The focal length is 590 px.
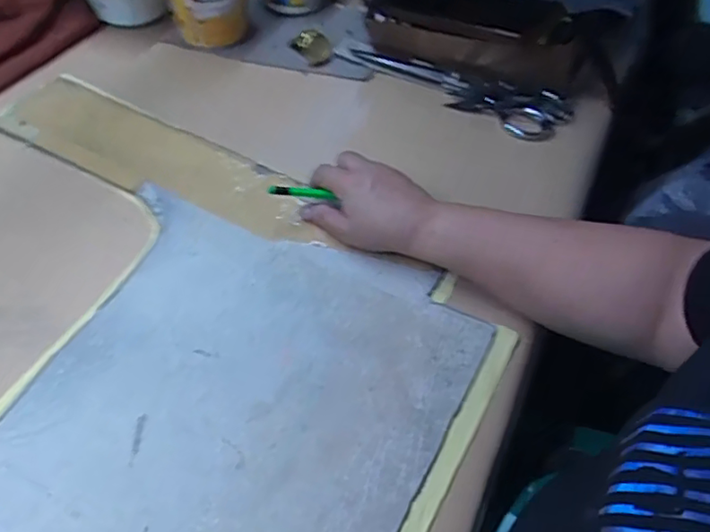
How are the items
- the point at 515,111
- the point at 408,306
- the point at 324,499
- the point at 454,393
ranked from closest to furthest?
the point at 324,499 < the point at 454,393 < the point at 408,306 < the point at 515,111

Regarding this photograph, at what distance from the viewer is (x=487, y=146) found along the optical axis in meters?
0.600

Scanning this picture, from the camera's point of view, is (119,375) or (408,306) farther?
(408,306)

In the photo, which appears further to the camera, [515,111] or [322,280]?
[515,111]

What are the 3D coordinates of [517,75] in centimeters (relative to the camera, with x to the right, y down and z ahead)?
(16.7, -19.5, 61.0)

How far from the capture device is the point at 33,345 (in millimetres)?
424

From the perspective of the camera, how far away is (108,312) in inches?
17.27

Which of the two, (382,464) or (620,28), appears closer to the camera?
(382,464)

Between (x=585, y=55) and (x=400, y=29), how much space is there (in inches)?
7.57

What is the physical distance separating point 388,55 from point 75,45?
1.193ft

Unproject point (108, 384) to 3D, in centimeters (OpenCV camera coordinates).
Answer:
(-16.9, 8.1, 40.8)

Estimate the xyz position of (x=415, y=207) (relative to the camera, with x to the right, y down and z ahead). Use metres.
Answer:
(0.047, -0.046, 0.461)

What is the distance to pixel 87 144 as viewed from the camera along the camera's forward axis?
547 mm

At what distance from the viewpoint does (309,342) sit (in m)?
0.434

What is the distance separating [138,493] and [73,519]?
0.039 metres

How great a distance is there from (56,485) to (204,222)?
22.6 centimetres

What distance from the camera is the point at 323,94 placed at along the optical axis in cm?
62.3

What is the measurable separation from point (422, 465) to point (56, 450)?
233 millimetres

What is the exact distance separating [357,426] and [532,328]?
15.0 centimetres

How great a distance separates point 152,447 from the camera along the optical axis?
1.264 ft

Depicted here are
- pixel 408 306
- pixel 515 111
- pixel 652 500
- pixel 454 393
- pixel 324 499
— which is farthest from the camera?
pixel 515 111

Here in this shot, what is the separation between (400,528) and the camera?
14.01 inches

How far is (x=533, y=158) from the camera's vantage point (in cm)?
60.9
